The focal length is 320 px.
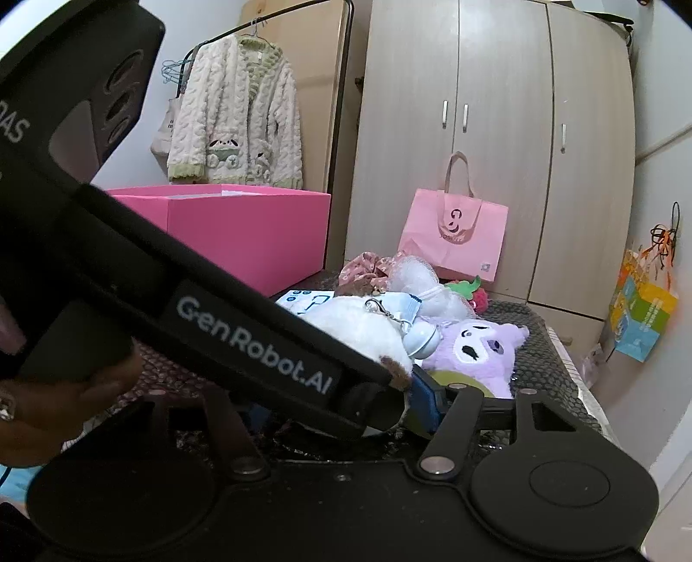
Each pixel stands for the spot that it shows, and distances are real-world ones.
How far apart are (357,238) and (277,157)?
462 mm

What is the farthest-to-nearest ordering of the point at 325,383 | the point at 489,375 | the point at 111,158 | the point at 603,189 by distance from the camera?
the point at 111,158 → the point at 603,189 → the point at 489,375 → the point at 325,383

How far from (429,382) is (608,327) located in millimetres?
1204

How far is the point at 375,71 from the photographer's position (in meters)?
0.988

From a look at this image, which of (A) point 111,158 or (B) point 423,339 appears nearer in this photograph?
(B) point 423,339

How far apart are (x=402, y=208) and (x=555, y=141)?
24.53 inches

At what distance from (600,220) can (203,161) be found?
1.367m

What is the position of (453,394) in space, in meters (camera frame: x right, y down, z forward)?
(0.037, 0.032, 0.100)

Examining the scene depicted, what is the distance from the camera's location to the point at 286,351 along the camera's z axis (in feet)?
0.234

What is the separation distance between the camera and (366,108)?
3.437 ft

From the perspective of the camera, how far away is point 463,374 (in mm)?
184

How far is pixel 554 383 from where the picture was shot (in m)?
0.231

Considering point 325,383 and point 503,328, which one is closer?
point 325,383

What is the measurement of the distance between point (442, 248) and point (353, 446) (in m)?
0.879

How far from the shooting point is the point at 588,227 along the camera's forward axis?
2.774ft

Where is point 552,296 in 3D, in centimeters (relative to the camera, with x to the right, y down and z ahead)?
(74.7, -0.6, 96.4)

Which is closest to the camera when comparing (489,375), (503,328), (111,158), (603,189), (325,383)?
(325,383)

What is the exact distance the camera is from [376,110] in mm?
1036

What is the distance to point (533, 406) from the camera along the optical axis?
79mm

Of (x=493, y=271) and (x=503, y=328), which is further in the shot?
(x=493, y=271)

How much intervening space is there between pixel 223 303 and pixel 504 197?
1109 millimetres

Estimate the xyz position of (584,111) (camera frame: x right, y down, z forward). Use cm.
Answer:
(84.2, -64.7, 73.1)

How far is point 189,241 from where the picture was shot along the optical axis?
0.213 m
